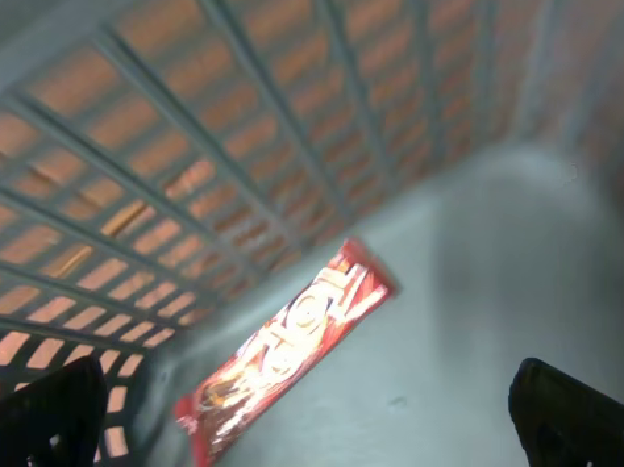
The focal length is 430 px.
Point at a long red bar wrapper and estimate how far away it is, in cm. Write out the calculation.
Position in the image: (296, 337)
Edges: (190, 436), (375, 261)
Span in the image = sqrt((375 - 190)^2 + (436 - 261)^2) = 255 px
Actual span ≈ 17.8 cm
Depth = focal length * actual span / span in the image = 430 * 17.8 / 255 = 30.0 cm
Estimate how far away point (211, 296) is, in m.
0.300
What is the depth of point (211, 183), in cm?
21.0
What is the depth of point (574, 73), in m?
0.222
